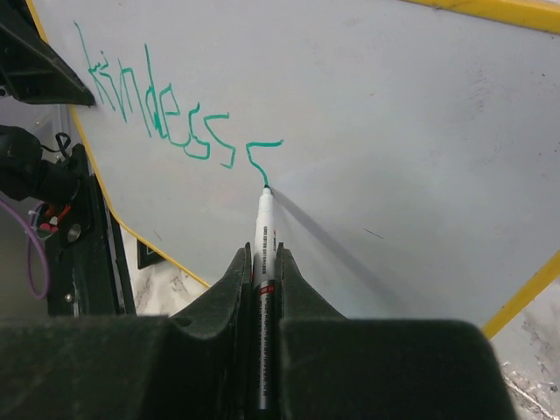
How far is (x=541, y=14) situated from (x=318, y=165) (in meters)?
0.10

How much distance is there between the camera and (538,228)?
0.12 metres

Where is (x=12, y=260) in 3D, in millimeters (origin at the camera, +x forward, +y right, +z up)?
(595, -473, -85)

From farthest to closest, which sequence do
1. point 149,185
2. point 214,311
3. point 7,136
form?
point 7,136 → point 149,185 → point 214,311

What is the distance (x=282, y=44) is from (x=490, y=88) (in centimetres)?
8.2

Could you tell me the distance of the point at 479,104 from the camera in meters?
0.11

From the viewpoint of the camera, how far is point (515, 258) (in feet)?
0.45

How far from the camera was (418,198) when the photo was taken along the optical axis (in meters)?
0.15

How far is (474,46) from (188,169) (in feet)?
0.61

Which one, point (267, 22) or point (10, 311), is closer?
point (267, 22)

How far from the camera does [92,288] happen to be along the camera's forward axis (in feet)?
1.58

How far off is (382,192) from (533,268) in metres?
0.07

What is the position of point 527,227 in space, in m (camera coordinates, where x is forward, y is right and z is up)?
(0.127, 0.091, -0.006)

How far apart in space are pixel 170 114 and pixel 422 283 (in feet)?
0.59

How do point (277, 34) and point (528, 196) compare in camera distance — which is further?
point (277, 34)

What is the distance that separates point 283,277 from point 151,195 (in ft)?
0.72

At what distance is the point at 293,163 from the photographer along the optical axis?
0.18 metres

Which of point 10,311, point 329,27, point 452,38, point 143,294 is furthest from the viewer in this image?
point 10,311

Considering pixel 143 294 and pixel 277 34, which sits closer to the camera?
pixel 277 34

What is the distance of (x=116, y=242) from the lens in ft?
1.65

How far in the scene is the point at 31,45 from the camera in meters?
0.25

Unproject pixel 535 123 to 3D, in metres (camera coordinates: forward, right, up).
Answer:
(0.107, 0.080, 0.028)

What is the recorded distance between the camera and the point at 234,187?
222 mm
